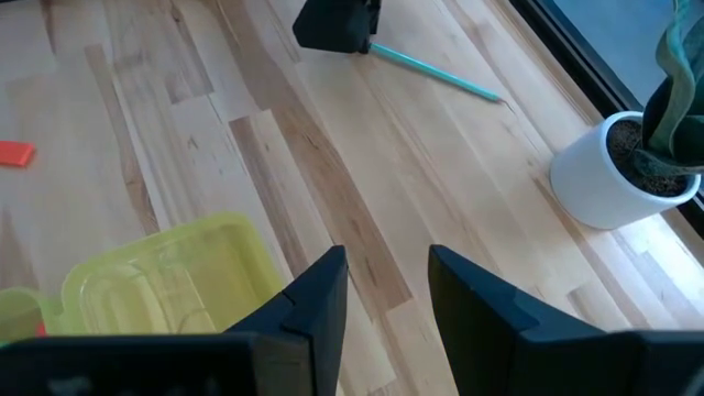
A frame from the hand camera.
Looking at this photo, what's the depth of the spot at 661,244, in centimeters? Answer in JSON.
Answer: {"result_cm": 37.8}
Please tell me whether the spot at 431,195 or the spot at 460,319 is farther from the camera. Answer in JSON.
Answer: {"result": "spot at 431,195"}
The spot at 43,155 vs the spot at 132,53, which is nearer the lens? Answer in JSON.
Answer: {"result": "spot at 43,155"}
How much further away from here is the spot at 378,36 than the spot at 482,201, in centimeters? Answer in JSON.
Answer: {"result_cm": 6.9}
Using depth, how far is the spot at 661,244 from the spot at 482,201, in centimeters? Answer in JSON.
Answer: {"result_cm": 20.2}
